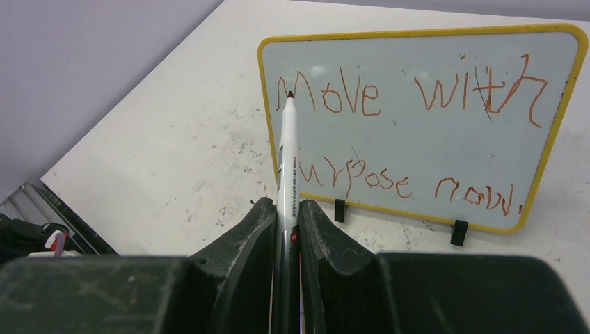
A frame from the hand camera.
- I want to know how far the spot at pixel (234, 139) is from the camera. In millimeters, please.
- roughly 561 mm
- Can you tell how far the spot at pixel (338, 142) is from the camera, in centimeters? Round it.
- roughly 36 cm
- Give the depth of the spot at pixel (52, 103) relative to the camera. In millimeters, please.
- roughly 663 mm
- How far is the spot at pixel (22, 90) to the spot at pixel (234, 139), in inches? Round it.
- roughly 18 in
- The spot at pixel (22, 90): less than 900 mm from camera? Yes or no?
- yes
